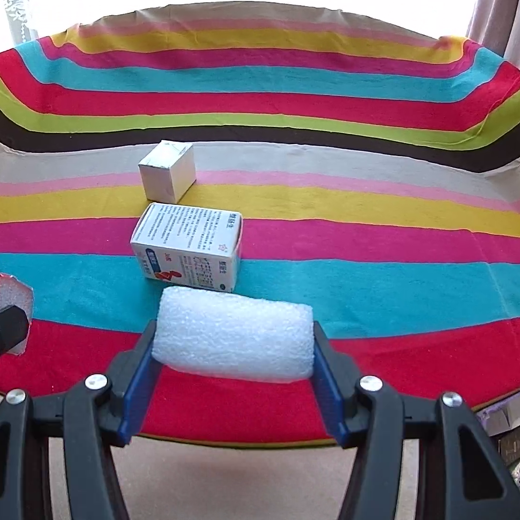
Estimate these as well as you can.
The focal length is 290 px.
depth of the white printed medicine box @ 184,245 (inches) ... 7
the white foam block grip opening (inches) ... 1
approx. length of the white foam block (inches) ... 2
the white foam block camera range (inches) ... 4
